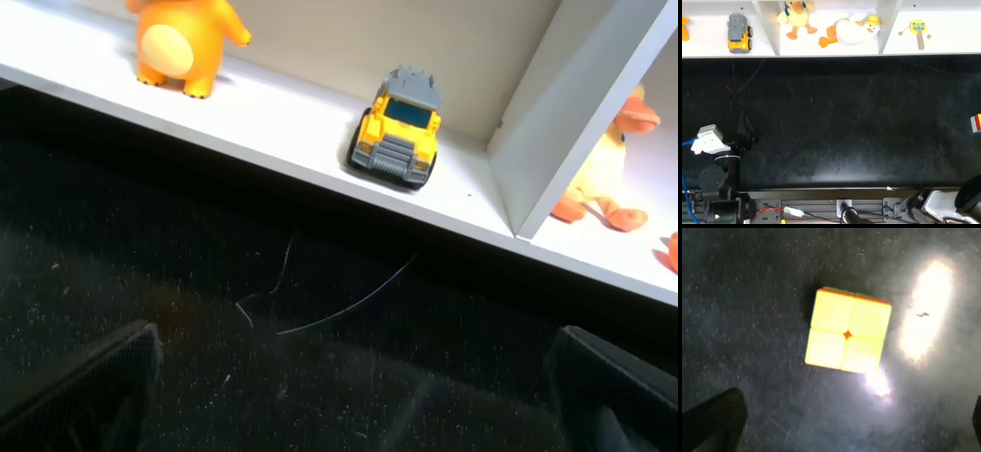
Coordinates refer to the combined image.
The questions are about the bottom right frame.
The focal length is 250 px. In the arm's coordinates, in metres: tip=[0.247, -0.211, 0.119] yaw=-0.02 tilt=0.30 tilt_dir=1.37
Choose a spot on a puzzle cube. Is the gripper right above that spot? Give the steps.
Puzzle cube: at (850, 329)
Where the gripper would land: (858, 341)
Gap right in the picture ~ -0.006 m
Gap up in the picture ~ 0.009 m
Picture right, in the arm's axes = (cos(yaw), sin(yaw)) = (cos(-0.02), sin(-0.02)) = (1.000, -0.020)
Picture up, in the arm's axes = (-sin(yaw), cos(yaw)) = (0.020, 1.000)
Move = gap right * picture right + gap up * picture up = -0.006 * (1.000, -0.020) + 0.009 * (0.020, 1.000) = (-0.006, 0.009) m
Target = tip + move = (0.247, -0.211) + (-0.006, 0.009) = (0.241, -0.202) m
Length of the move = sqrt((-0.006)**2 + 0.009**2) = 0.011 m
Lined up (within 0.02 m)? 0.011 < 0.02, so yes
